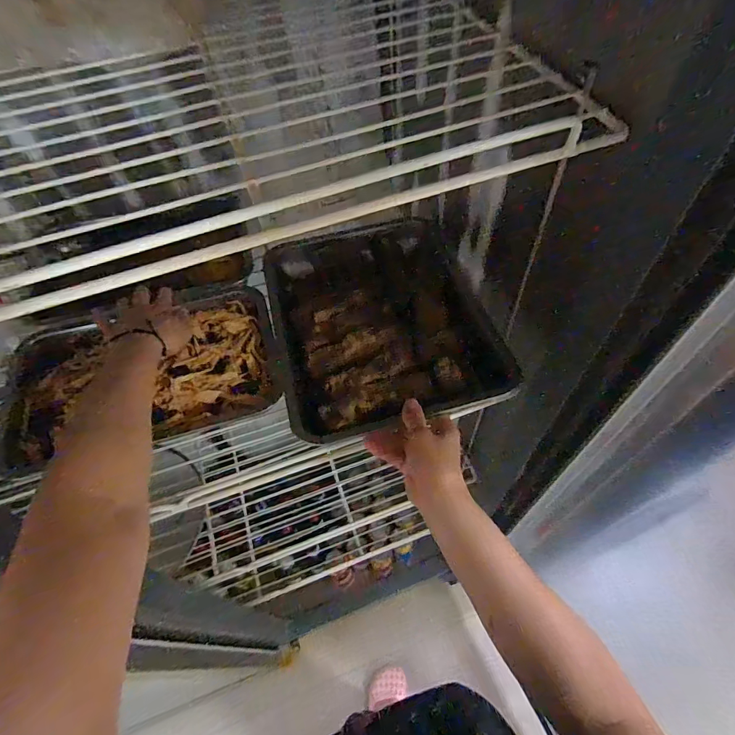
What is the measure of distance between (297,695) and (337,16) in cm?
146.0

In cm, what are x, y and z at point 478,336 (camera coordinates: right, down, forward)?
(13.4, -3.7, 49.8)

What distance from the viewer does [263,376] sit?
52.8 cm

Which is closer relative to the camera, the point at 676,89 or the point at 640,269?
the point at 676,89

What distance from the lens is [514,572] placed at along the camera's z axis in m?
0.34

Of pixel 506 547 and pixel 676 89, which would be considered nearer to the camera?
pixel 676 89

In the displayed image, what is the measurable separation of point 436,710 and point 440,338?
16.91 inches

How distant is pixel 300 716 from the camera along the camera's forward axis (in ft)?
3.59

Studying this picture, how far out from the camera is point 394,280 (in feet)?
1.98

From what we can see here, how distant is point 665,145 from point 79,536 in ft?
1.50

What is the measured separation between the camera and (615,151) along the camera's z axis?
0.992 feet

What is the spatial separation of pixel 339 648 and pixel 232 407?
0.98 metres

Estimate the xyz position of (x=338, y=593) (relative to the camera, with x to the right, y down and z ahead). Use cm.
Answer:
(-7.8, 62.7, 113.7)

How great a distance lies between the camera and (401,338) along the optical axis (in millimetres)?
529

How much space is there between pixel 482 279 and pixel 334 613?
40.76 inches

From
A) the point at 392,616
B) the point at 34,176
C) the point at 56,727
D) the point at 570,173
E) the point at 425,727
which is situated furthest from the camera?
the point at 392,616

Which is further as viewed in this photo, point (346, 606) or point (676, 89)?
point (346, 606)

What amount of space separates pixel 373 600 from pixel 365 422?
3.055 feet

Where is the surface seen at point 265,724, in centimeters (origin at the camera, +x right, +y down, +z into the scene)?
(-26.8, 93.9, 107.8)

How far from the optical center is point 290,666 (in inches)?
44.88

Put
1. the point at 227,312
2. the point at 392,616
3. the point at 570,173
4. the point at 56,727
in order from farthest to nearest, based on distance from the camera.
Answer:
the point at 392,616, the point at 227,312, the point at 570,173, the point at 56,727

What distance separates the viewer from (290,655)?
112.7 centimetres

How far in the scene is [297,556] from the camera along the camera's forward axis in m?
1.05
